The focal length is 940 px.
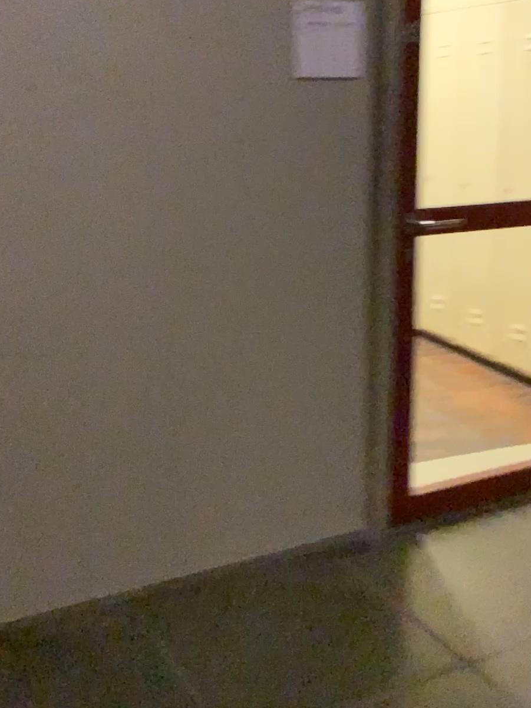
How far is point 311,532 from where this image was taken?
3.02 metres

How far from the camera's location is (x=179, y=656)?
8.31 ft

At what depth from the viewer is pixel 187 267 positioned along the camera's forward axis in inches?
103

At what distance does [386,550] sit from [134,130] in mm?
1554

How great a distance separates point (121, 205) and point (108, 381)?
0.48 metres

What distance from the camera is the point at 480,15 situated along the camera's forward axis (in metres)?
4.67

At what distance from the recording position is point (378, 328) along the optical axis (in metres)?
2.92

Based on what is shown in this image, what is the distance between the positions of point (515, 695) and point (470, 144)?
3214 millimetres

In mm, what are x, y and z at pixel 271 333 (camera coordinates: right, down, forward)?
(19, -60, 2787)

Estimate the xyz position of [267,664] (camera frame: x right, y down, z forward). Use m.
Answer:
(0.01, 0.81, 2.49)

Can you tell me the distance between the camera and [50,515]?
2.62 meters

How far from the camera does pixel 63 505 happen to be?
2.63 m

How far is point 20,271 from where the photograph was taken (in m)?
2.41

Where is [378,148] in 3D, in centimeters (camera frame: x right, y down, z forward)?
(33, -61, 276)

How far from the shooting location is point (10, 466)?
2532mm

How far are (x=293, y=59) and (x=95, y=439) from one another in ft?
3.89

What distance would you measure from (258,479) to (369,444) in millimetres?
387

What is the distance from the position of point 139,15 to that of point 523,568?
1982 mm
